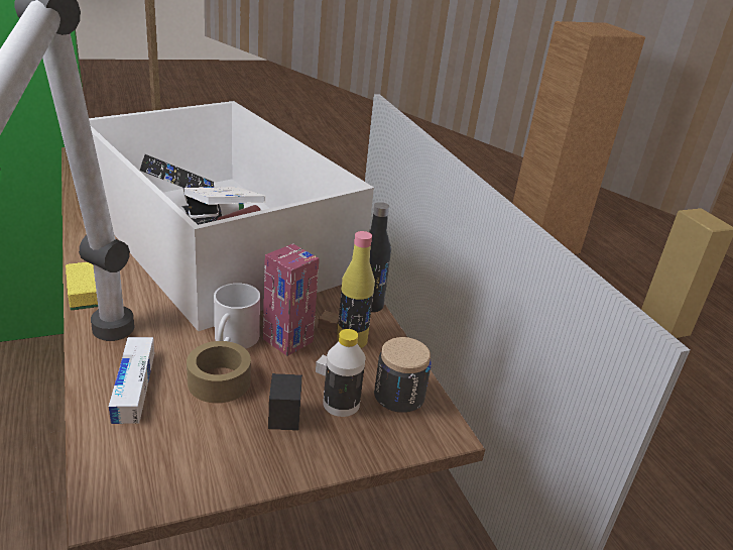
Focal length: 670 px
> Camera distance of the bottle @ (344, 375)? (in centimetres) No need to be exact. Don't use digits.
one hundred eight centimetres
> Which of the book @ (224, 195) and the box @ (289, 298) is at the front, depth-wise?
the box
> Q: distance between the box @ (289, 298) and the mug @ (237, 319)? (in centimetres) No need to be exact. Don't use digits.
eleven centimetres
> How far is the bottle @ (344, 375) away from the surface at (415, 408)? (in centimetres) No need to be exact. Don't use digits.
fifteen centimetres
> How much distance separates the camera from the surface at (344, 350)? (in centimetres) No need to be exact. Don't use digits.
one hundred seven centimetres
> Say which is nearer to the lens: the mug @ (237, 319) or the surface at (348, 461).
the surface at (348, 461)
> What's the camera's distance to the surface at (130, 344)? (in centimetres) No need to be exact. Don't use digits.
one hundred seventeen centimetres
